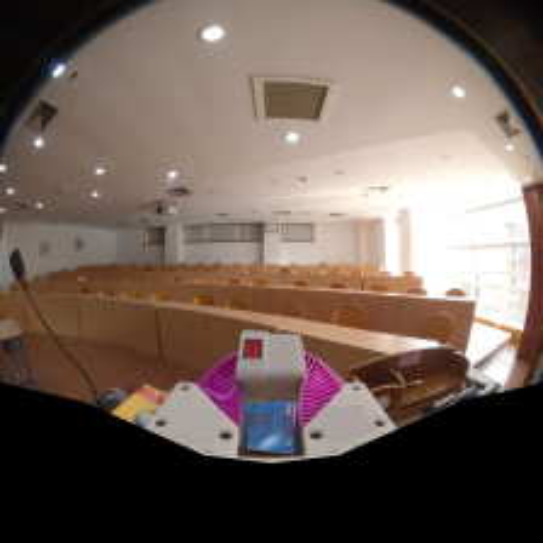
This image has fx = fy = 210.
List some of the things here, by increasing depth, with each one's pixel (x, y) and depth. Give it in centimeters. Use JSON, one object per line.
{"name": "yellow book", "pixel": [144, 403], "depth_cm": 40.0}
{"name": "orange wooden chair", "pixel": [437, 328], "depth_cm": 150.5}
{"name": "long wooden desk", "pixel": [192, 335], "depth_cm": 221.4}
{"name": "orange wooden chair", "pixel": [352, 316], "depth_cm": 234.3}
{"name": "orange wooden chair", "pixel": [292, 309], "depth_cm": 243.9}
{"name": "orange wooden chair", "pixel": [241, 304], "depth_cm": 284.1}
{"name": "orange wooden chair", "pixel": [204, 299], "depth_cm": 303.6}
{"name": "ceiling projector", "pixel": [163, 207], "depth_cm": 345.3}

